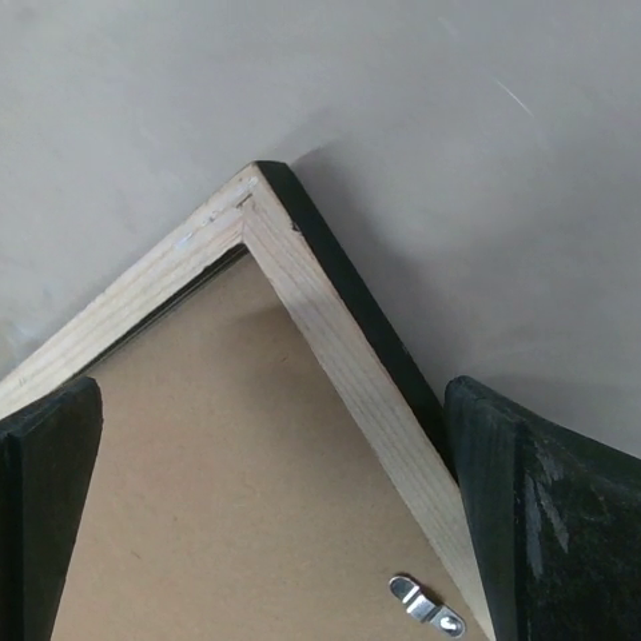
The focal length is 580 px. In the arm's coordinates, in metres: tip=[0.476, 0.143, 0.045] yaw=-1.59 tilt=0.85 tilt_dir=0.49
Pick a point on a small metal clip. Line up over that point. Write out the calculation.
Small metal clip: pixel (426, 610)
Spot straight below the gripper: (316, 367)
Offset right in the picture ≈ 0.035 m
Offset up in the picture ≈ -0.070 m
Picture right, in the arm's axes = (cos(yaw), sin(yaw)) = (cos(-1.59), sin(-1.59)) = (-0.019, -1.000)
Picture up, in the arm's axes = (-sin(yaw), cos(yaw)) = (1.000, -0.019)
Move = offset right · picture right + offset up · picture up = 0.035 · (-0.019, -1.000) + (-0.070) · (1.000, -0.019) = (-0.071, -0.034) m
Target = tip + move = (0.476, 0.143) + (-0.071, -0.034) = (0.405, 0.109) m
Distance to move = √((-0.071)² + (-0.034)²) = 0.079 m
Lined up before the move (within 0.02 m)? 0.079 ≥ 0.02, so no
